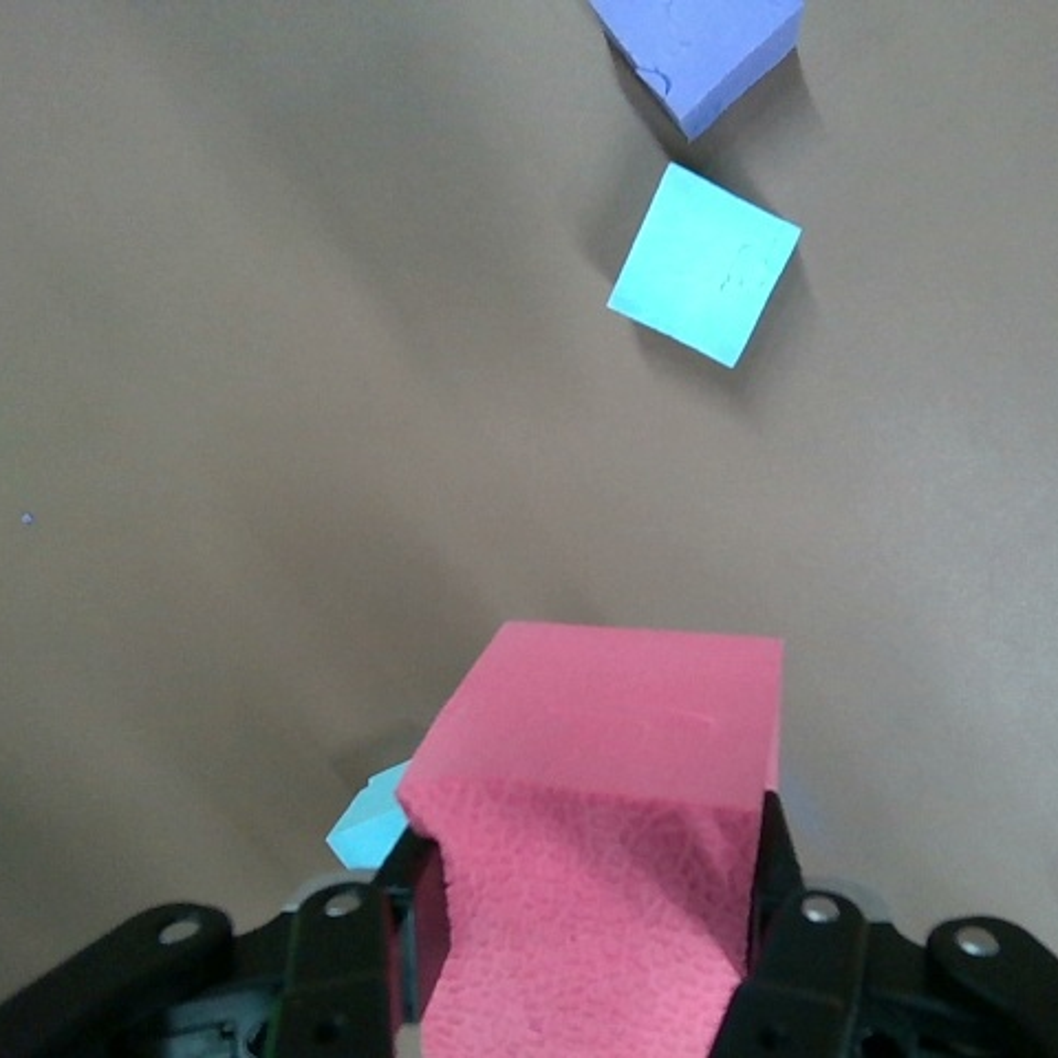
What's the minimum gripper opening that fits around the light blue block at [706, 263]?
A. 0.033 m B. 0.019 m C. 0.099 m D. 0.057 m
D

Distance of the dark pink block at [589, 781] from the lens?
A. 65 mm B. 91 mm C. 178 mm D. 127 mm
D

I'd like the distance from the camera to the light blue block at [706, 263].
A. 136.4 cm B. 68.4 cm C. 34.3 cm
C

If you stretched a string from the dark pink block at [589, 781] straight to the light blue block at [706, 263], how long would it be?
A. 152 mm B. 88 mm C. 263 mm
C

